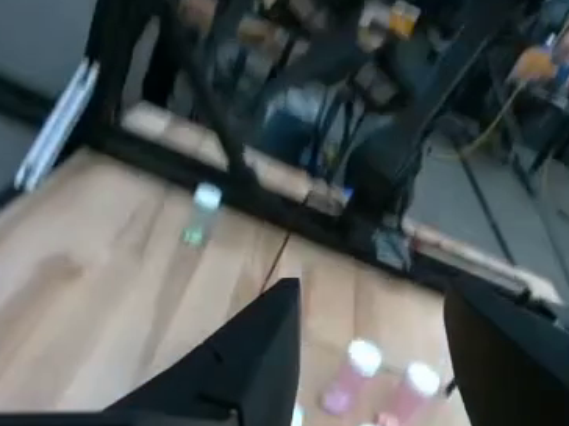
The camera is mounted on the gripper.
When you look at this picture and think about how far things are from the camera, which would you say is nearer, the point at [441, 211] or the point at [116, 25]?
the point at [116, 25]
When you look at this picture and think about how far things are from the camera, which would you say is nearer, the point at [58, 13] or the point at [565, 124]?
the point at [58, 13]
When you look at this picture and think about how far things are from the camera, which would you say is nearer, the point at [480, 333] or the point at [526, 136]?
the point at [480, 333]
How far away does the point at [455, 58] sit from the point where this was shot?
0.57 metres
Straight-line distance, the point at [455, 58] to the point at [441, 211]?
2.66 metres
